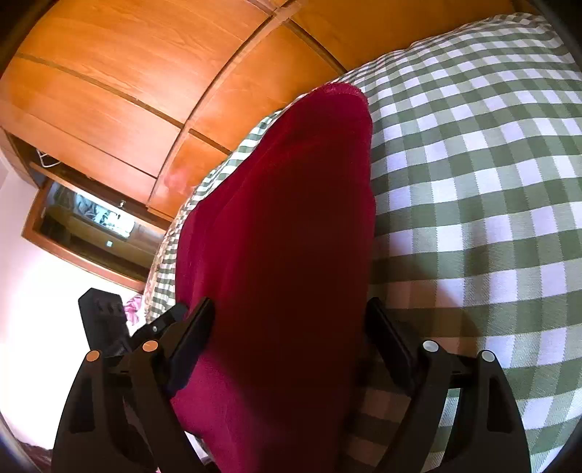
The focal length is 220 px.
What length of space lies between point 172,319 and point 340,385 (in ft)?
0.565

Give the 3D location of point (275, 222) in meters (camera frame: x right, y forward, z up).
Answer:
(-0.008, 0.116, 0.011)

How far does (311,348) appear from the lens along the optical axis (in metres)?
0.095

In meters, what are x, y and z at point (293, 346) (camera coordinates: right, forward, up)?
(0.001, 0.096, -0.047)

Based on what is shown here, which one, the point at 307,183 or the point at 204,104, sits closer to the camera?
the point at 307,183

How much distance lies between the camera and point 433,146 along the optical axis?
0.379 feet

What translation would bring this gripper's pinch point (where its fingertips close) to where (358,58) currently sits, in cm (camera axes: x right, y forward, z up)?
(11.2, 13.8, 34.6)

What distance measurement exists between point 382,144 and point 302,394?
0.561 ft

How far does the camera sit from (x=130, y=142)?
0.560 metres

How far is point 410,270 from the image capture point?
0.338 ft

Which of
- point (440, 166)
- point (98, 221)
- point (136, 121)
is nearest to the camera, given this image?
point (440, 166)

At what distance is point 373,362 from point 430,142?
139mm

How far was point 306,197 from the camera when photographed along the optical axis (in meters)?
0.116

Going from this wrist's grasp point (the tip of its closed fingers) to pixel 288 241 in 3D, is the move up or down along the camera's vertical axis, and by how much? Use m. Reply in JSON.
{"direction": "up", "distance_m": 0.038}

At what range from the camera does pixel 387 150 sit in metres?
0.144

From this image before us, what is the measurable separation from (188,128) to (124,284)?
220.5 cm

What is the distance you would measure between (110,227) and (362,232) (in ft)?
14.634

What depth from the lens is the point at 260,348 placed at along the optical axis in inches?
3.91

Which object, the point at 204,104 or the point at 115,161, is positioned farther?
the point at 115,161

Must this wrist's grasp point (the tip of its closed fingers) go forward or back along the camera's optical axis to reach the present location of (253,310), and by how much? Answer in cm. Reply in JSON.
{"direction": "back", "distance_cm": 2.4}

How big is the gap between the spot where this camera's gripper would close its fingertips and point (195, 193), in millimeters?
617

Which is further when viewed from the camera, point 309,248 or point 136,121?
point 136,121

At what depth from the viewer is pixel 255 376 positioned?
3.78 inches

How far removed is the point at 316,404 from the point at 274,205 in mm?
104

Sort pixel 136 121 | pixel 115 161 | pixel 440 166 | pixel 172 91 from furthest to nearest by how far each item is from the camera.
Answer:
pixel 115 161 > pixel 136 121 > pixel 172 91 > pixel 440 166

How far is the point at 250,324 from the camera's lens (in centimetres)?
10.4

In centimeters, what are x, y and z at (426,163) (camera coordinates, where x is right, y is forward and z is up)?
(8.6, 11.7, 5.1)
